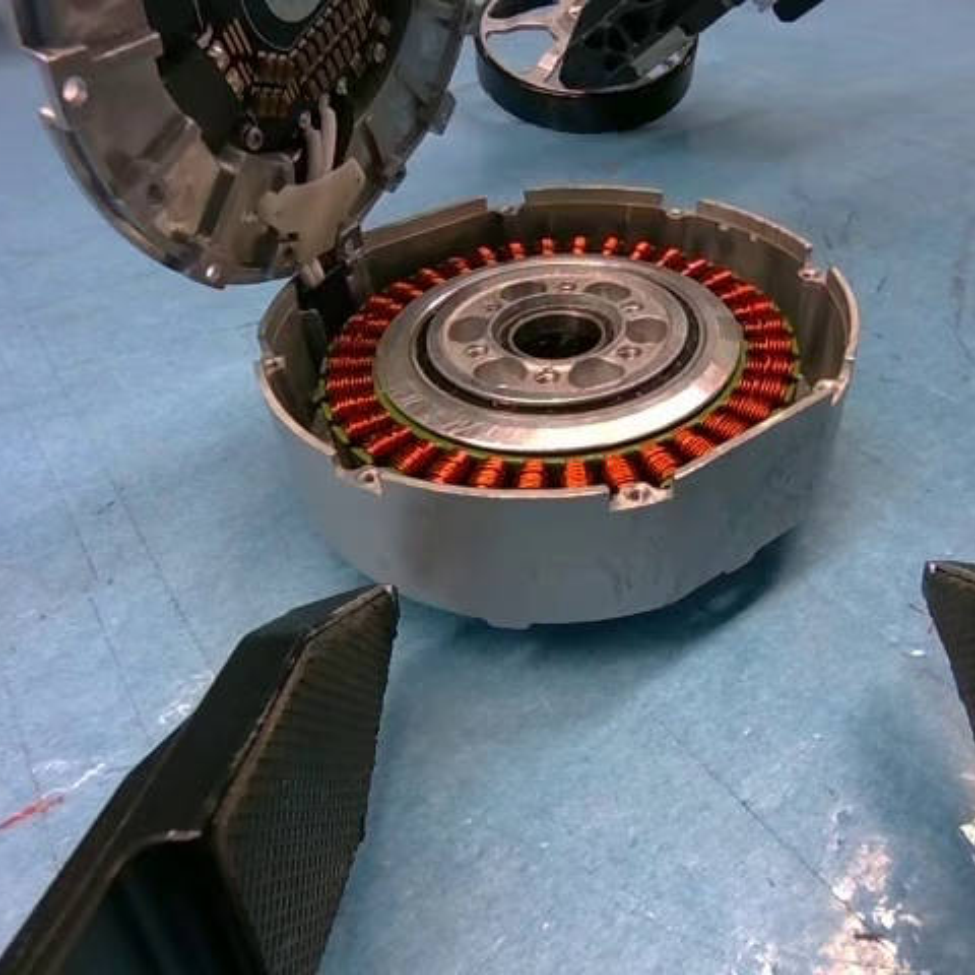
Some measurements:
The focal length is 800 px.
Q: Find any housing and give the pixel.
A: (553, 439)
